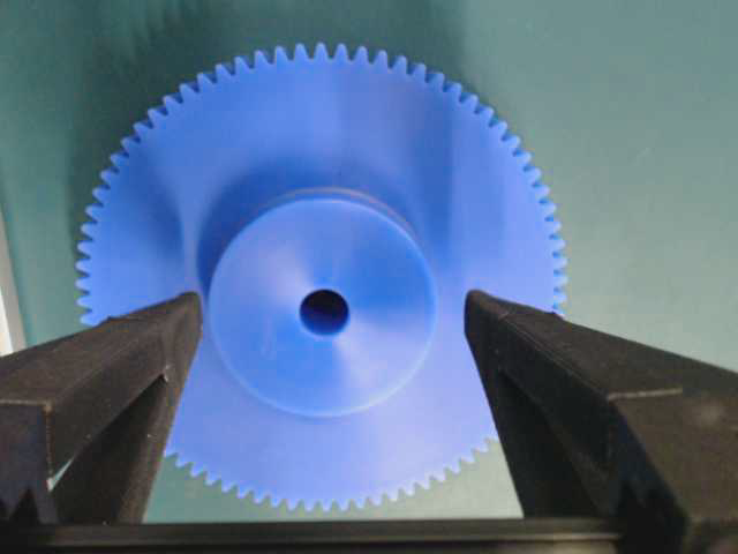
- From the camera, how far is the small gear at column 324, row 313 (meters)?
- Around 0.184 m
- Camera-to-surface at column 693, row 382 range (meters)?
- Around 0.101 m
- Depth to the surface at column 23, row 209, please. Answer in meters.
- Around 0.192 m
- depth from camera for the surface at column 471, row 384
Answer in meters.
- Around 0.193 m
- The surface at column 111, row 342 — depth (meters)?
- Around 0.123 m
